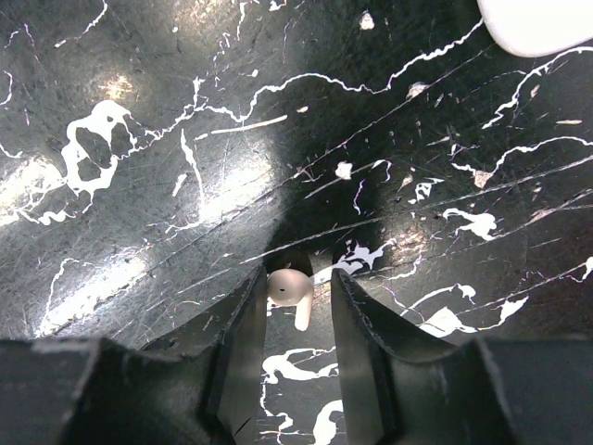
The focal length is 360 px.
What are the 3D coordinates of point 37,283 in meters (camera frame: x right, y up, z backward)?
(-0.125, -0.027, -0.171)

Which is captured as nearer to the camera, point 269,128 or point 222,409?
point 222,409

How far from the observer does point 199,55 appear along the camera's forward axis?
123mm

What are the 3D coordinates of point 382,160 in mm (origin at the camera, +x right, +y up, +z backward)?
(30, 24, -131)

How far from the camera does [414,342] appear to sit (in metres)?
0.072

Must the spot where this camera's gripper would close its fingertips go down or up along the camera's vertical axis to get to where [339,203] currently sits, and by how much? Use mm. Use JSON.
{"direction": "up", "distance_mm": 28}

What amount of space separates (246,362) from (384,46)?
10.5 cm

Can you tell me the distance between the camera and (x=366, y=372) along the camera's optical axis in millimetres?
63

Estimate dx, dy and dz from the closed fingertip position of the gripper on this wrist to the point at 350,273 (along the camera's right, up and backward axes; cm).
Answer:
(2.3, 0.0, -0.2)

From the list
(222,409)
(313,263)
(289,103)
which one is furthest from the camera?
(313,263)

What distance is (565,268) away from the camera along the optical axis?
140 mm

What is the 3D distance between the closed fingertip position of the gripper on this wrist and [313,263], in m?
0.009

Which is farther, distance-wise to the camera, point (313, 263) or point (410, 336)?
point (313, 263)

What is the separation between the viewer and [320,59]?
0.120m

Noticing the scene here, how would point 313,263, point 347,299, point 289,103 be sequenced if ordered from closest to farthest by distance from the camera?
point 347,299 < point 289,103 < point 313,263

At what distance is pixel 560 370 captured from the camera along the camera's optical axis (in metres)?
0.031

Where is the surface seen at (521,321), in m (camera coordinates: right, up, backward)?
(0.093, -0.040, -0.152)

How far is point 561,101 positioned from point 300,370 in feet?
0.496

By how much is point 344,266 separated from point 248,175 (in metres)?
0.053

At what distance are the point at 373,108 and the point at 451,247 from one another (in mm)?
62

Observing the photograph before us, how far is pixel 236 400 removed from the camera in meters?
0.085

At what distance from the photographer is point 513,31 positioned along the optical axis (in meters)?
0.097

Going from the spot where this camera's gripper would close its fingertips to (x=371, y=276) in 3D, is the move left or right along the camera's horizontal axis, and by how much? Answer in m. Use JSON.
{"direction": "right", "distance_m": 0.031}

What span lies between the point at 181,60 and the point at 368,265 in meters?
0.104

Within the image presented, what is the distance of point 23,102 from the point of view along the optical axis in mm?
137

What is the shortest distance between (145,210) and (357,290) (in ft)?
0.306

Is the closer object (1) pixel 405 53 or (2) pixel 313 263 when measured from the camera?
(1) pixel 405 53
